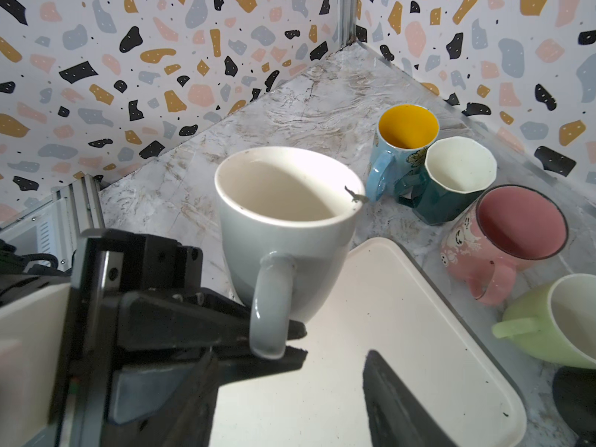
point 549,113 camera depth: 407 mm
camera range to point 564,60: 362 mm
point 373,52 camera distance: 620 mm
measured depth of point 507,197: 307 mm
